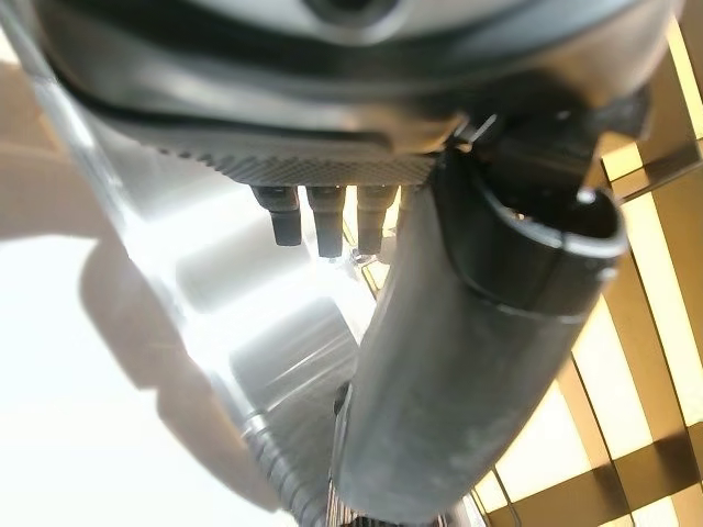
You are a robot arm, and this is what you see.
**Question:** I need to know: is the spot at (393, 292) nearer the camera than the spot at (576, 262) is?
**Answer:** No

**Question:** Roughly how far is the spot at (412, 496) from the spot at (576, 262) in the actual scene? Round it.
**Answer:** 7 centimetres

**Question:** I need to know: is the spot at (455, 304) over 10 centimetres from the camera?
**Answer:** No

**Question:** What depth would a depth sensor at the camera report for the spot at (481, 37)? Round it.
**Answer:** 4 centimetres

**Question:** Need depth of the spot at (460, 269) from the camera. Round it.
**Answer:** 5 centimetres

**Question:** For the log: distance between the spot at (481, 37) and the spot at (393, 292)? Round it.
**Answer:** 4 centimetres

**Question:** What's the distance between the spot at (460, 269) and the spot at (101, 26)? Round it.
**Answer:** 6 centimetres

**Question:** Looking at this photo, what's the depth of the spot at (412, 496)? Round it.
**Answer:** 9 centimetres

